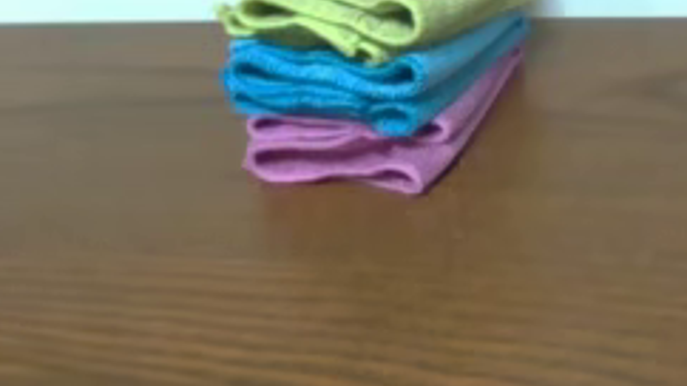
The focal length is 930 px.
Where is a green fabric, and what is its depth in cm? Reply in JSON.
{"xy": [370, 21], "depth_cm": 42.7}
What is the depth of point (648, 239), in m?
0.41
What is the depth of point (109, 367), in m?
0.37
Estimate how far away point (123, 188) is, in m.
0.48
